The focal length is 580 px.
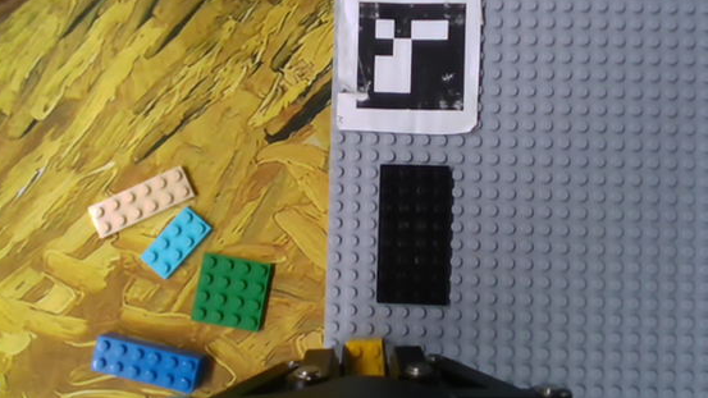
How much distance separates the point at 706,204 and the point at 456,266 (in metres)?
0.115

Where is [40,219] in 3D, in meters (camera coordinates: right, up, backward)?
(-0.148, -0.010, -0.280)

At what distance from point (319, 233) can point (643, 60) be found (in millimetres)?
169

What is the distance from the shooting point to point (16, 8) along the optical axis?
0.286m

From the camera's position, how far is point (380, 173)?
0.267 meters

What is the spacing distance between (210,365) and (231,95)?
0.126 m

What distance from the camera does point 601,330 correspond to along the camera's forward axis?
0.258 m

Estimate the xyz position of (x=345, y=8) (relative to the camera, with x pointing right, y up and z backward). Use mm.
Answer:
(-4, 89, -272)

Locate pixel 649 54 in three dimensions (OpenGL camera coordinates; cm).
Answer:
(13.5, 6.6, -26.1)

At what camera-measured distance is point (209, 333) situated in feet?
0.892

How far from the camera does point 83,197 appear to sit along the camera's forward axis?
279 mm

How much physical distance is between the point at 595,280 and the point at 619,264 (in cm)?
1.3

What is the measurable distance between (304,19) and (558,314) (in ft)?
0.591

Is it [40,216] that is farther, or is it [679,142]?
[40,216]

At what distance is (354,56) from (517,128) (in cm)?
8.3

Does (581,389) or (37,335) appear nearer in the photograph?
(581,389)

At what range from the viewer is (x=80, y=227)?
279 millimetres

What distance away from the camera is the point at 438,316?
0.862 ft

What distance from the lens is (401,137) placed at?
0.881 feet

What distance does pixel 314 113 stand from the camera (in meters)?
0.274
